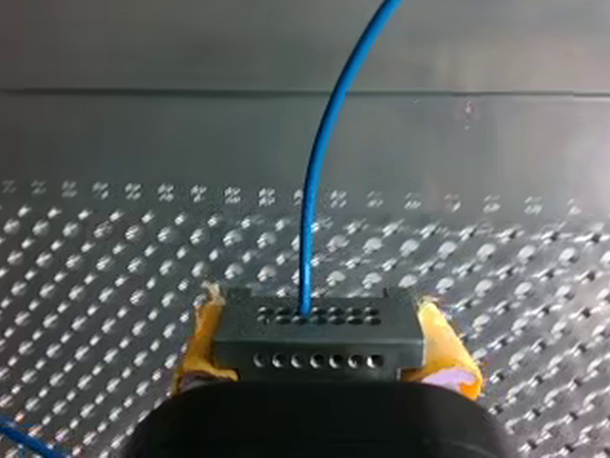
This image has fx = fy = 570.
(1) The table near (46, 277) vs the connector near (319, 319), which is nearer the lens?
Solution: The connector
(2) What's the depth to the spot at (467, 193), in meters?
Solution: 0.298 meters
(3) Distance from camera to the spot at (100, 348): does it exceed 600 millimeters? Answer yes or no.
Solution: No
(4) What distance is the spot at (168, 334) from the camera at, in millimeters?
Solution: 348 millimeters
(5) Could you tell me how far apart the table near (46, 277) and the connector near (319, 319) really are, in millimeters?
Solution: 288 millimeters
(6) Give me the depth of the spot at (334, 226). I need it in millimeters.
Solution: 315 millimeters
